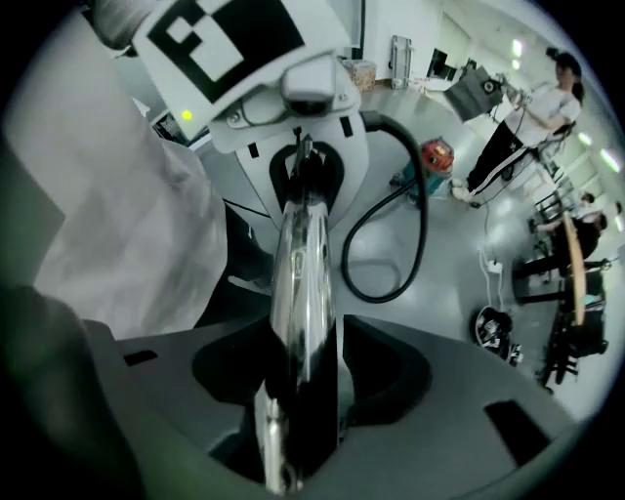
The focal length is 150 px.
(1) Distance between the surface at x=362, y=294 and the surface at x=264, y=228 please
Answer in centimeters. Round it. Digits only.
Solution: 84
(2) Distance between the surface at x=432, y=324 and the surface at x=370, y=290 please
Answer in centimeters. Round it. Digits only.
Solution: 54
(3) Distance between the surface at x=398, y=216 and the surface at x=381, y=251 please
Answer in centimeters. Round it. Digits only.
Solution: 34
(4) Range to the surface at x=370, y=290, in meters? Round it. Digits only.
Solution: 0.89
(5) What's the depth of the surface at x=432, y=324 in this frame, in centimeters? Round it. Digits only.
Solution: 78
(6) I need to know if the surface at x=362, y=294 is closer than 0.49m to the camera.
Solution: No.
